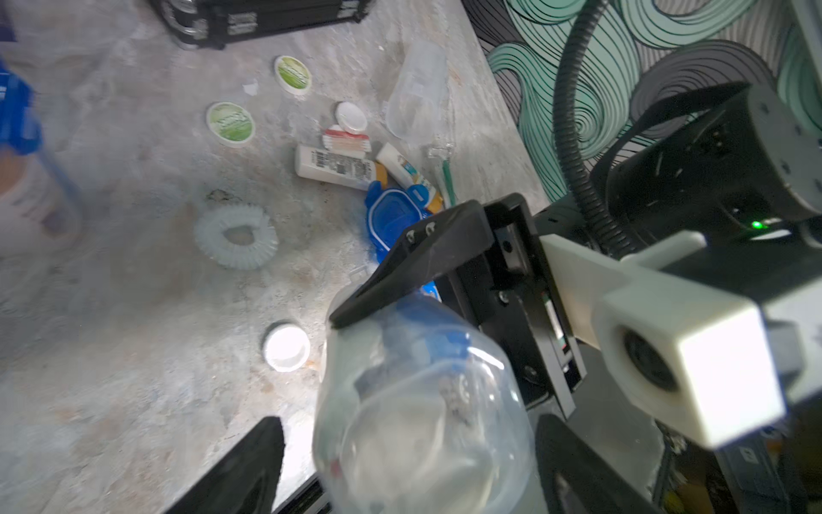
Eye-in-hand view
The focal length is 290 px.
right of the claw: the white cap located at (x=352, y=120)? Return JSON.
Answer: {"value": false}
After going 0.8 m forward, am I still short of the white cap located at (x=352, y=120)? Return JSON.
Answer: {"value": false}
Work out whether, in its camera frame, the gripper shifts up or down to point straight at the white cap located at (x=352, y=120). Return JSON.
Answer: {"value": "up"}
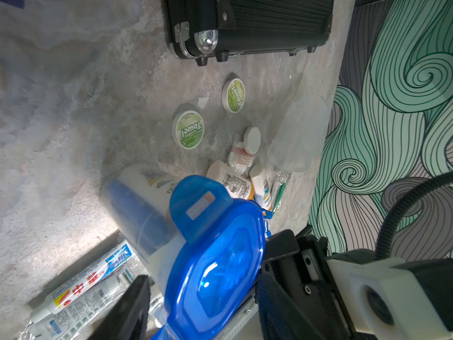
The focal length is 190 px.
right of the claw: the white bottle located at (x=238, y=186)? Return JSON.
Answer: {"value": true}
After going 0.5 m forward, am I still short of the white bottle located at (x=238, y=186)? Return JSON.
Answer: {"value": false}
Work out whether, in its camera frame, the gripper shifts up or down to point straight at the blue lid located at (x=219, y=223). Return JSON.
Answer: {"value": "up"}
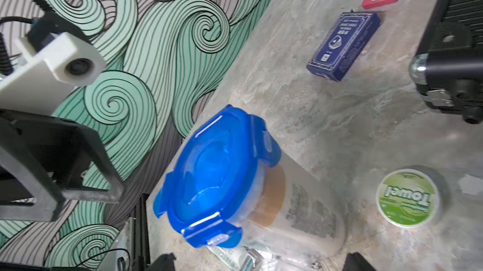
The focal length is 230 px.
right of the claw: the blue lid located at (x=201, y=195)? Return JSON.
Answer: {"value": false}
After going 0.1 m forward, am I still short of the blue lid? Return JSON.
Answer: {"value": false}
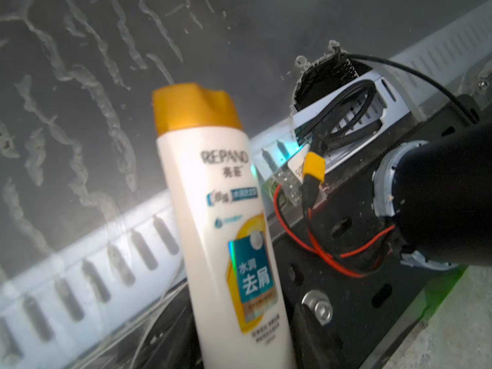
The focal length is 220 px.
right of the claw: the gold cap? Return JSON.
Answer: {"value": false}
